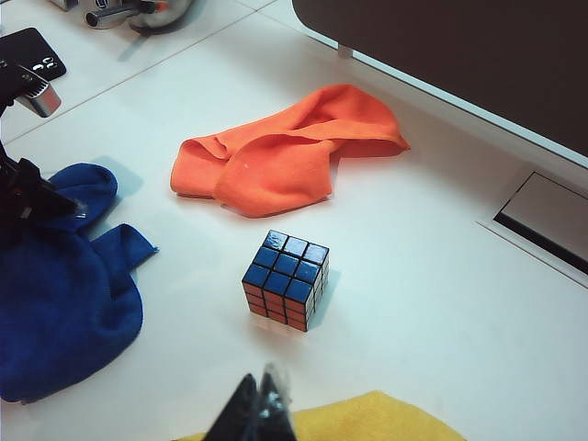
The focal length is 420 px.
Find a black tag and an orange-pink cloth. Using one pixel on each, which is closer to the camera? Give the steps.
Black tag: pixel (32, 51), depth ≈ 65.3 cm
Orange-pink cloth: pixel (285, 152), depth ≈ 47.6 cm
Comparison: 47.6 < 65.3
Closer to the camera: orange-pink cloth
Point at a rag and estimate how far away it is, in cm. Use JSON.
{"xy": [59, 295], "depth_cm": 38.5}
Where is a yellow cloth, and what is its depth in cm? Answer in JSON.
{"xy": [368, 419], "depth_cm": 29.6}
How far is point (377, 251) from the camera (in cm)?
42.6
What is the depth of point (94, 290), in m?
0.37
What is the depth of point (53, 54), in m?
0.65
